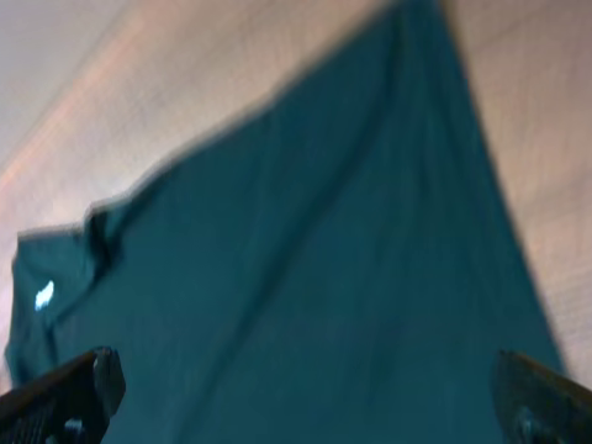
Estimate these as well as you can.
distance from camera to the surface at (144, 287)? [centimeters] 39.8 cm.
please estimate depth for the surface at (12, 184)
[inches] 20.4 in.
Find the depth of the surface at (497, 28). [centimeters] 23.4 cm.
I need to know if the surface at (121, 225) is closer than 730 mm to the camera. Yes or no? Yes.
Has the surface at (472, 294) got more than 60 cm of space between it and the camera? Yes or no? No.
